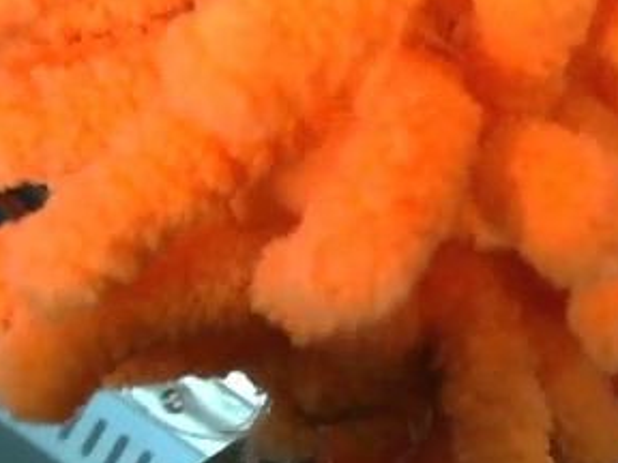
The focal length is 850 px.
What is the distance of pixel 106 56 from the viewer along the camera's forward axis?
6.8cm

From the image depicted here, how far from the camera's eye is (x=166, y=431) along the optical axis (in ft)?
1.123

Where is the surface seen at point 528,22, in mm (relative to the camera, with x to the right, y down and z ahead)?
(16, -16, 63)

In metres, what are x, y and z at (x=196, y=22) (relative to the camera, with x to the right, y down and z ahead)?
(-0.008, -0.015, 0.064)

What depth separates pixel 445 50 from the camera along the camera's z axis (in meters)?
0.068

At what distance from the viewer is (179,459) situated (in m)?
0.342

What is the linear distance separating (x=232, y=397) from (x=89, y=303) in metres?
0.272

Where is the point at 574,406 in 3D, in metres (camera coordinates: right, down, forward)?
(0.024, 0.016, 0.075)

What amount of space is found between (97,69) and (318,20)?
18 mm

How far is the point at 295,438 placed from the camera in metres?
0.087

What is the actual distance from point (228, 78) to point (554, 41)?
0.96 inches

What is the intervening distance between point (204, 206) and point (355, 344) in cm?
1.7

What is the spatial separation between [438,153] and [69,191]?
1.09 inches

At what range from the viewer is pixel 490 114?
6.9 cm

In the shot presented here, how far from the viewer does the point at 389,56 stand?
0.215 feet

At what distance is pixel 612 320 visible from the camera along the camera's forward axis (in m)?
0.067

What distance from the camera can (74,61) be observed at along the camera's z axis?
68mm
